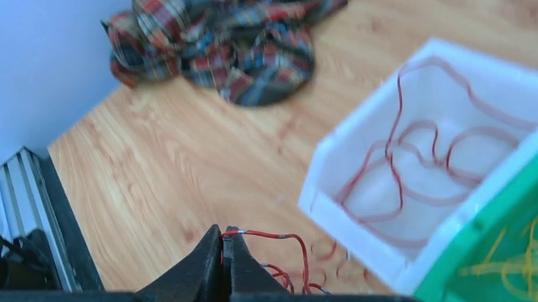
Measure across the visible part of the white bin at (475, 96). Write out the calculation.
Real size: about 18.6 cm
Edges: (341, 244), (508, 63)
Size in pixels = sqrt((508 - 341)^2 + (244 - 63)^2) = 246 px
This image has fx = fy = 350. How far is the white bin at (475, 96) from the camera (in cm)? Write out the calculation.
Depth = focal length * real size / size in pixels = 350 * 18.6 / 246 = 26.5 cm
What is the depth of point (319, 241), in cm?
33.0
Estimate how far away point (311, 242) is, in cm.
33.2
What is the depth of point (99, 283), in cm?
41.2
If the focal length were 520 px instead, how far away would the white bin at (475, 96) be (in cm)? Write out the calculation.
Depth = focal length * real size / size in pixels = 520 * 18.6 / 246 = 39.3 cm
